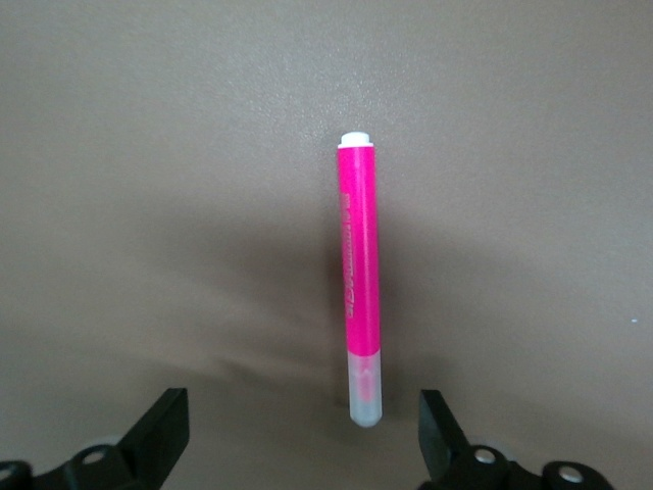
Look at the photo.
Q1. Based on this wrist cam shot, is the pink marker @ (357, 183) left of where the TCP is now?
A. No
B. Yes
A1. A

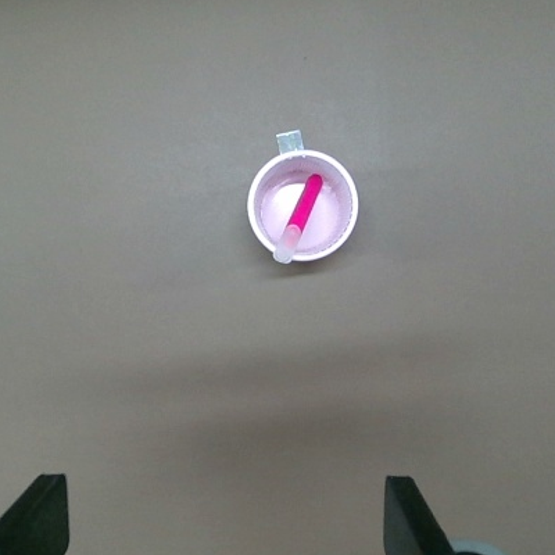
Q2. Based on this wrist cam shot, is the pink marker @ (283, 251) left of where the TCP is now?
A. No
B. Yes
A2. A

